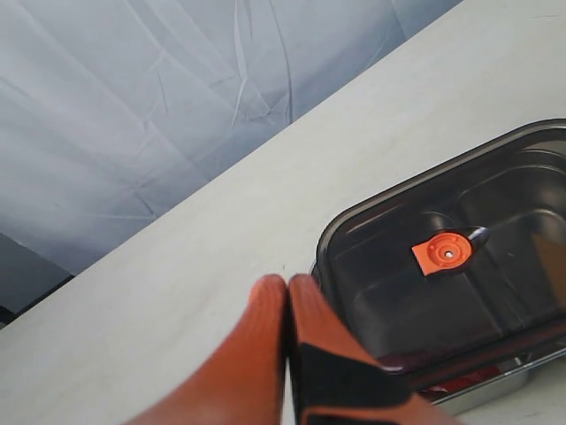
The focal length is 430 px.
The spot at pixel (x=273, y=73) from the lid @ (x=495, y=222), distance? approx 41.2 centimeters
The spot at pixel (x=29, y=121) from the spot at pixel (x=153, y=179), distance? approx 19.1 centimeters
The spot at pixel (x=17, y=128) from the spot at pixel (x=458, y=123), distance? approx 56.8 centimeters
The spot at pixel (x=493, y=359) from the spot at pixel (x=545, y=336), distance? approx 3.2 centimeters
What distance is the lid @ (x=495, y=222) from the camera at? It's roughly 36.3 centimeters from the lens.
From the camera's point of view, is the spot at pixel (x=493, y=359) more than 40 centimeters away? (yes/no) No.
